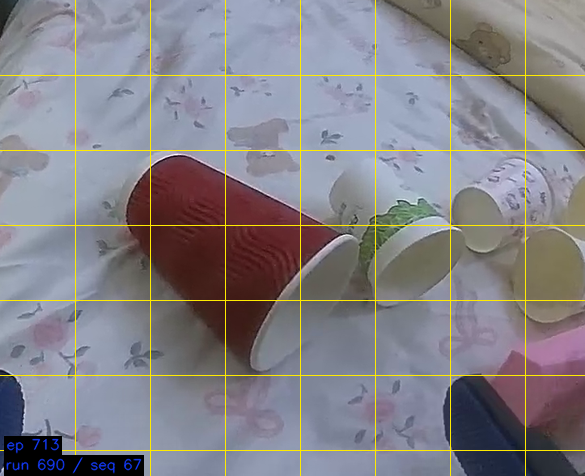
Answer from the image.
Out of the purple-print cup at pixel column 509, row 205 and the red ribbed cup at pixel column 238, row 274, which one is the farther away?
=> the purple-print cup
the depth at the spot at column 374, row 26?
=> roughly 563 mm
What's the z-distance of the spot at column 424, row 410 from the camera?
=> roughly 292 mm
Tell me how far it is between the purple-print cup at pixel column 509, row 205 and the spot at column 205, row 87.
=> roughly 267 mm
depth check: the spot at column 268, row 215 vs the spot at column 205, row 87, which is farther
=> the spot at column 205, row 87
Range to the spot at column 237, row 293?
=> roughly 238 mm
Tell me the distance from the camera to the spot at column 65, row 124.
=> roughly 331 mm
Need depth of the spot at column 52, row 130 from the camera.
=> roughly 323 mm
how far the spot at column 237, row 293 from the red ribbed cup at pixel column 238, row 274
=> roughly 9 mm
